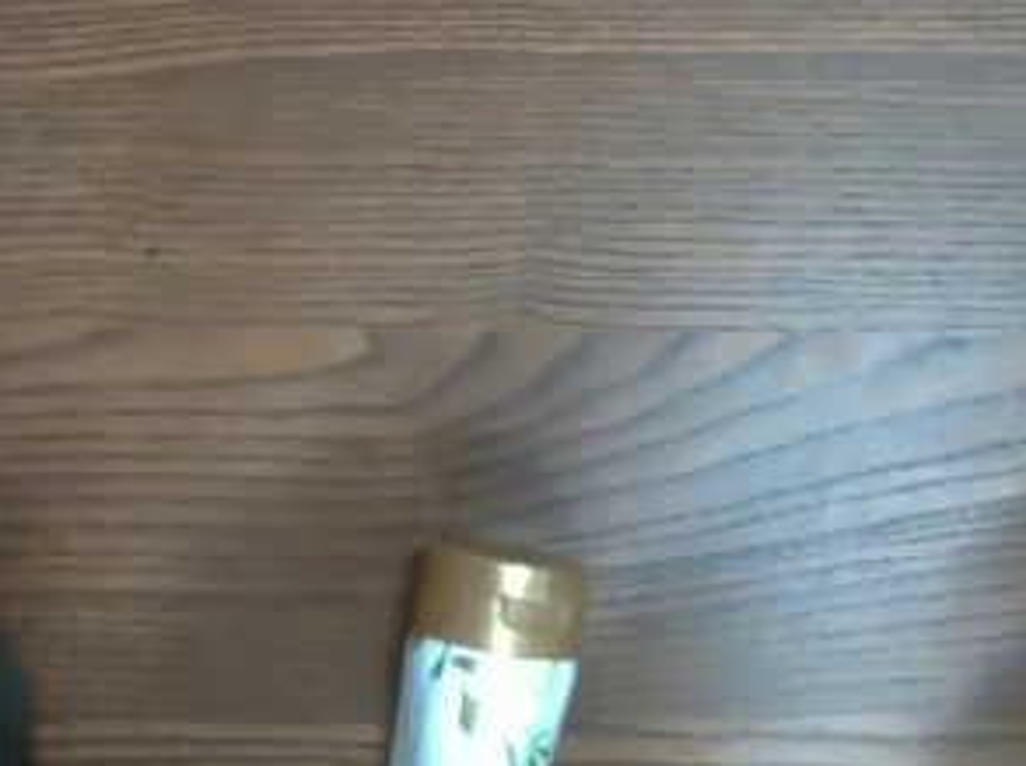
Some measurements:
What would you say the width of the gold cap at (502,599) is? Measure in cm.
2.6 centimeters.
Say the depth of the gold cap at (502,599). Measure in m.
0.302 meters.
